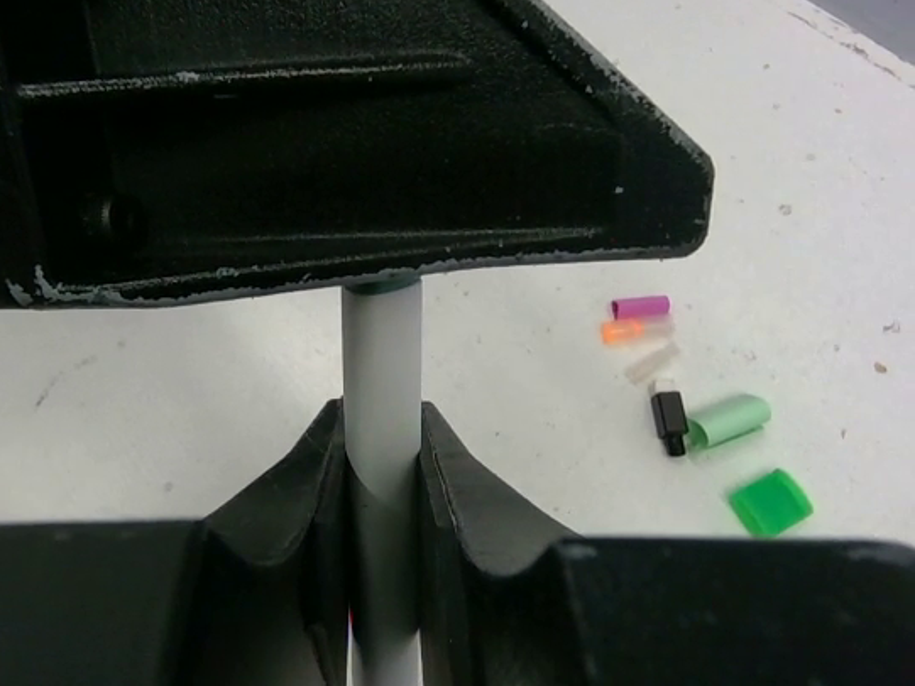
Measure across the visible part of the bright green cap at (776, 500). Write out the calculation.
Real size ≈ 3.3 cm
Edges: (741, 521), (798, 488)
Size in the image = √((798 − 741)² + (521 − 488)²) = 66 px
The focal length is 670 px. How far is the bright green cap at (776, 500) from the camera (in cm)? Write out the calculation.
Depth = focal length × real size ÷ size in the image = 670 × 3.3 ÷ 66 = 33.5 cm
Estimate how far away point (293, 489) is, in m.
0.093
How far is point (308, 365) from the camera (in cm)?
38.5
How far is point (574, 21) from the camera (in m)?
0.482
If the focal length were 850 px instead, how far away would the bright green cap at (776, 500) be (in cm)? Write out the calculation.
Depth = focal length × real size ÷ size in the image = 850 × 3.3 ÷ 66 = 42.5 cm
